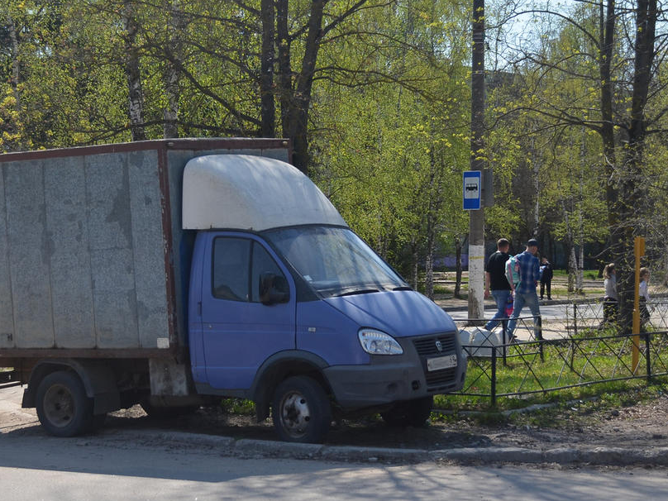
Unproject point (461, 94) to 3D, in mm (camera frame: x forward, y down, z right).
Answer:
(28884, -4672, 3816)

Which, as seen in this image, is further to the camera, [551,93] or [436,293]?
[436,293]

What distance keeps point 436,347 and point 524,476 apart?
73.0 inches

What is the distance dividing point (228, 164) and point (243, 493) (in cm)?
388

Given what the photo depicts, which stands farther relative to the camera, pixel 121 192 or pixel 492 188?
pixel 492 188

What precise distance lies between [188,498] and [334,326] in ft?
8.00

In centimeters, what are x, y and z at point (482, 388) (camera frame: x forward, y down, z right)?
(1196, 172, 184)

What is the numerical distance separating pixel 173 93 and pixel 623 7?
816 centimetres

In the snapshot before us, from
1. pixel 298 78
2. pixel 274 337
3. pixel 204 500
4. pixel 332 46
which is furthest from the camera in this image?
pixel 332 46

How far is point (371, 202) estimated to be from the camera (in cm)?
3075

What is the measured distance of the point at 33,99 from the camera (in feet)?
52.7

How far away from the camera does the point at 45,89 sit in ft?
53.7

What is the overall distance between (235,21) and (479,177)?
4.63 metres

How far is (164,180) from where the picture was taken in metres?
10.1

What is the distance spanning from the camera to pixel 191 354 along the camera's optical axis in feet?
33.5

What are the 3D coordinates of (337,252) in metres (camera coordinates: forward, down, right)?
(10.38, 0.02, 0.04)

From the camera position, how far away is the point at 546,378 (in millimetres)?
12376

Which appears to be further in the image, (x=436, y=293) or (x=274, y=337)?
(x=436, y=293)

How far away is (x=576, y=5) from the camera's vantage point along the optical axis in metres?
18.4

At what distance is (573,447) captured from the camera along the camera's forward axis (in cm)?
909

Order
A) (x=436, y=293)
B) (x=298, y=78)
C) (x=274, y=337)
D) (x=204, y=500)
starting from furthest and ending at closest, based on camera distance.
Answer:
(x=436, y=293)
(x=298, y=78)
(x=274, y=337)
(x=204, y=500)

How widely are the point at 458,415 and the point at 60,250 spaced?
16.1ft

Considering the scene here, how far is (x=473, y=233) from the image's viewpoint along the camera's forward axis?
52.8 ft
